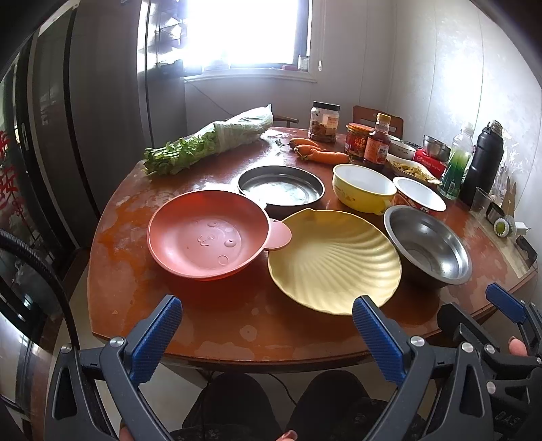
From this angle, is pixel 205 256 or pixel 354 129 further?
pixel 354 129

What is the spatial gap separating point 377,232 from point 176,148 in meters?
0.39

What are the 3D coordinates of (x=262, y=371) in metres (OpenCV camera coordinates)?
(-0.006, 0.115, 0.152)

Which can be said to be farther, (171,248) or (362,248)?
(362,248)

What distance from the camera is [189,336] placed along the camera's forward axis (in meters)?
0.15

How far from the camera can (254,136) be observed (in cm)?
54.3

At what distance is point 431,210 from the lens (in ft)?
0.82

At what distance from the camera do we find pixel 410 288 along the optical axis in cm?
20.0

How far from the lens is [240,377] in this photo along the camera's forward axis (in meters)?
0.38

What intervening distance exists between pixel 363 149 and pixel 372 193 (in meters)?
0.32

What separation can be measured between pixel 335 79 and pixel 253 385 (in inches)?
67.60

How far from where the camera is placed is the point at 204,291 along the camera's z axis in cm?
19.0

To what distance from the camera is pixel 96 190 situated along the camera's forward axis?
857 mm

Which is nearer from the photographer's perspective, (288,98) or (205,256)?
(205,256)

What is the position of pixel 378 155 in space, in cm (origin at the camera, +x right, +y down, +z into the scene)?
(27.8, -20.8, 44.7)

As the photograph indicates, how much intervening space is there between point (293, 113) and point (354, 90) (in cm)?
51.6

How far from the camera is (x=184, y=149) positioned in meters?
0.36

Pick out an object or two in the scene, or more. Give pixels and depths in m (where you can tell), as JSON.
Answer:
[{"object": "yellow shell-shaped plate", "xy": [334, 261], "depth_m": 0.221}, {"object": "steel bowl", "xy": [427, 248], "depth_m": 0.252}, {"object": "sauce bottle", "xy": [378, 142], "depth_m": 0.431}, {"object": "yellow bowl", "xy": [362, 188]}, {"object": "red-and-white bowl", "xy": [420, 200]}, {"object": "shallow steel dish", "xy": [281, 188], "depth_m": 0.349}]
